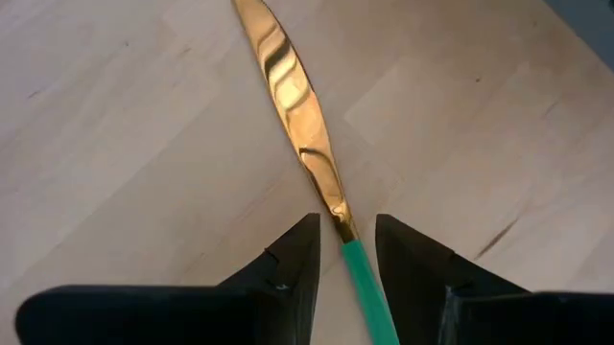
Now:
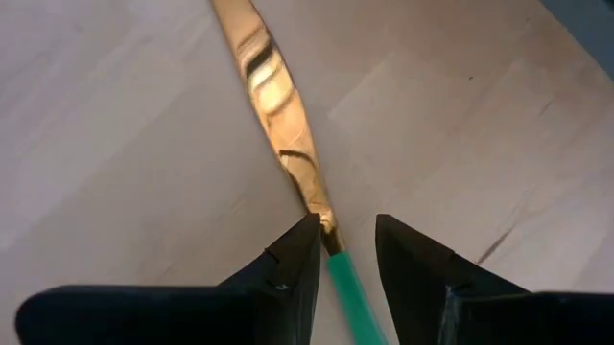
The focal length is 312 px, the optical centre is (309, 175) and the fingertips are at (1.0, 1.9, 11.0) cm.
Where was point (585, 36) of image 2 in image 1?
[591, 39]
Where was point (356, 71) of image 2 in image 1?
[370, 74]
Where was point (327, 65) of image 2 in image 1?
[343, 67]
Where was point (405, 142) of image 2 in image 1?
[415, 140]
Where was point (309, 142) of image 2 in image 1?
[325, 140]
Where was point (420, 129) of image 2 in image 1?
[430, 128]
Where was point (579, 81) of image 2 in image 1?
[584, 83]
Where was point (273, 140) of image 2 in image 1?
[293, 138]
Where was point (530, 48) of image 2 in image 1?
[536, 50]
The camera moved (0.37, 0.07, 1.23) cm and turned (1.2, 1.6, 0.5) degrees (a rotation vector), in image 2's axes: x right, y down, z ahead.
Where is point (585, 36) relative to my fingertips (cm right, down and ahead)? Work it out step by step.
Match in image 1: (591, 39)
Lens distortion: small
Without the rotation = (591, 39) rotated by (-1.2, -1.6, -0.5) degrees = (572, 48)
Shift in x = 572 - 585 = -13 px
Pixels from centre = 572 - 309 = 263 px
Depth = (focal length * move right - pixels from centre * move ahead) / shift = (312 * 0.37 - 263 * 1.23) / (-13) = (115.44 - 323.49) / (-13) = -208.05 / (-13) = 16.0 cm
Right of the camera: about 14.3 cm
Down from the camera: about -7.2 cm
Offset = (right, down, depth) - fingertips = (14.3, -7.2, 16.0) - (1.0, 1.9, 11.0) = (13.3, -9.1, 5.0) cm
Is that point where the fingertips would close? no
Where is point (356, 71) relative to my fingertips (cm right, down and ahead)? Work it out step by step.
Match in image 1: (370, 74)
Lens distortion: small
Without the rotation = (370, 74) rotated by (-1.2, -1.6, -0.5) degrees = (360, 81)
Shift in y = 81 - 71 = 10 px
Pixels from centre = 81 - 175 = -94 px
Depth = (focal length * move down - pixels from centre * move ahead) / shift = (312 * 0.07 - (-94) * 1.23) / 10 = (21.84 - (-115.62)) / 10 = 137.46 / 10 = 13.7 cm
Right of the camera = (x - centre x) * depth / focal length = (356 - 309) * 13.7 / 312 = 2.1 cm
Down from the camera = (y - centre y) * depth / focal length = (71 - 175) * 13.7 / 312 = -4.6 cm
Offset = (right, down, depth) - fingertips = (2.1, -4.6, 13.7) - (1.0, 1.9, 11.0) = (1.1, -6.5, 2.7) cm
Is that point where the fingertips would close? no
